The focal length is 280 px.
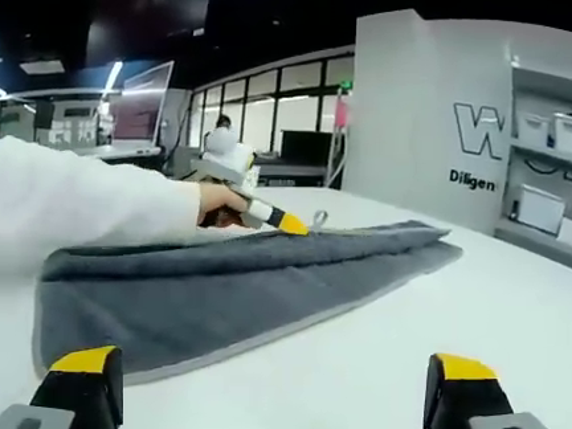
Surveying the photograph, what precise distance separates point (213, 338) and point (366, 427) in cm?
13.7

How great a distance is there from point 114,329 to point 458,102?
2841 millimetres

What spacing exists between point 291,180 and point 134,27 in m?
2.26

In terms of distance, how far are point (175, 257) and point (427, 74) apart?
2.83m

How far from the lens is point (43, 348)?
133mm

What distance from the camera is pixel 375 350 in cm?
21.9

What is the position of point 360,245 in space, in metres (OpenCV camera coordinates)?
(0.117, 0.048, 0.424)

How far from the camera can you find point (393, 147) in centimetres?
258.4

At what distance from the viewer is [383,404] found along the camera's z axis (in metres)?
0.16

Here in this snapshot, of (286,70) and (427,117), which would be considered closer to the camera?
(427,117)

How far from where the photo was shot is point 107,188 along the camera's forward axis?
0.25 m

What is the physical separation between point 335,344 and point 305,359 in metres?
0.04

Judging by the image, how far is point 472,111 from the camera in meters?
2.02

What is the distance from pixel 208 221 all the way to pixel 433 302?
0.33 m

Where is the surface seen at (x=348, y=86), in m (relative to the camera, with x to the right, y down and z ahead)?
(0.890, -1.773, 3.536)

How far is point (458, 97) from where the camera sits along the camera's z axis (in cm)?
208.8

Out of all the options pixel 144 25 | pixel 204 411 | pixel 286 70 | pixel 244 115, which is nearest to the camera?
pixel 204 411

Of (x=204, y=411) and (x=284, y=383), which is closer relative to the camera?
(x=204, y=411)

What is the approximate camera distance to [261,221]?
36.6 cm

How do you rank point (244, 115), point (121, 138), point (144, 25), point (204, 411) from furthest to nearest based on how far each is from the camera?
point (244, 115), point (121, 138), point (144, 25), point (204, 411)

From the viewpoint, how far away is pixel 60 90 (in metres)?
4.95

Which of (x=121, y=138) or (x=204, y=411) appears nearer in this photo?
(x=204, y=411)

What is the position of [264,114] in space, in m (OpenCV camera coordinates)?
(-0.378, -1.832, 4.884)
